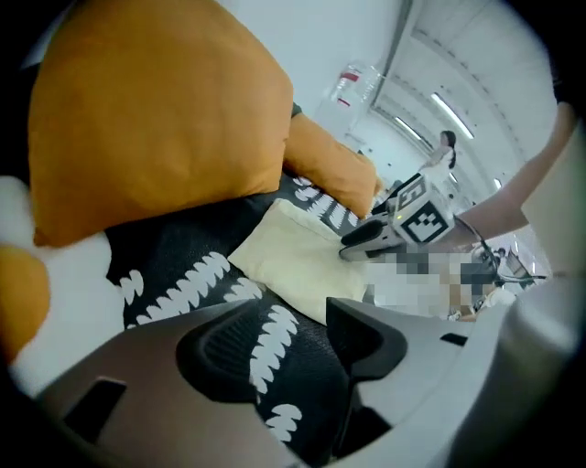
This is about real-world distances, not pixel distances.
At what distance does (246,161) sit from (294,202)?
0.192 m

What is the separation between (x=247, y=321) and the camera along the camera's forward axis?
0.076 meters

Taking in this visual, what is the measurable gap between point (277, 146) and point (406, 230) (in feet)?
1.032

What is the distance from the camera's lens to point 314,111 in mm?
889

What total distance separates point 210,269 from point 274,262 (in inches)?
4.00

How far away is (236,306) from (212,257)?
15.5cm

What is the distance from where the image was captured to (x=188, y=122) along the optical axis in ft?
0.371

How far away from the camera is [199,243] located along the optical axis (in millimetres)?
200

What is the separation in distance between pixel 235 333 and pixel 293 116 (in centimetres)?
77.2

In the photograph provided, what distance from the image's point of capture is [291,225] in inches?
11.27

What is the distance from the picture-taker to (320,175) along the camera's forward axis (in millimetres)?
493

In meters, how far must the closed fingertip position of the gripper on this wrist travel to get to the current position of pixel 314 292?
0.120

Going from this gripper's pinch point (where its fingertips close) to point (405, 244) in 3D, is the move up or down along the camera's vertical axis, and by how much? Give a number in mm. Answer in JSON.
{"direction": "up", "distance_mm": 36}

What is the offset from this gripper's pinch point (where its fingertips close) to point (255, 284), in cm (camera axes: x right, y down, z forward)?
(-6.3, 2.7, 9.4)

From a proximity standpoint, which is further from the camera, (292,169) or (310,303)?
(292,169)

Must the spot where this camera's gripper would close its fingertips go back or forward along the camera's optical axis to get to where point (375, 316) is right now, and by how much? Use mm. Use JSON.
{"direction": "back", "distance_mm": 54}

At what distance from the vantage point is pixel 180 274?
0.157 meters

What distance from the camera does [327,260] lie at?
259 mm

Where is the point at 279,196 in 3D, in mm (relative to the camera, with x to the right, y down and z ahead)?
(-34, -102, 383)

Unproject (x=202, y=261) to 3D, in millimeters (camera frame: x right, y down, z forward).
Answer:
(-133, 44, 185)

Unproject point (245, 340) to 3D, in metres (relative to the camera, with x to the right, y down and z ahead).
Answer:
(-0.029, 0.068, 0.072)

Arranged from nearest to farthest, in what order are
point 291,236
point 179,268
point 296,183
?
point 179,268, point 291,236, point 296,183

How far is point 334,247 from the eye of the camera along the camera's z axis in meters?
0.283

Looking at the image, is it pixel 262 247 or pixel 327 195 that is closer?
pixel 262 247

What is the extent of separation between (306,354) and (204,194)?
288mm

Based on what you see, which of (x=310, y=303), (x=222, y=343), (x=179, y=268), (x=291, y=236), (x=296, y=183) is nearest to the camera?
(x=222, y=343)

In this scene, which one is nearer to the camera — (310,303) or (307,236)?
(310,303)
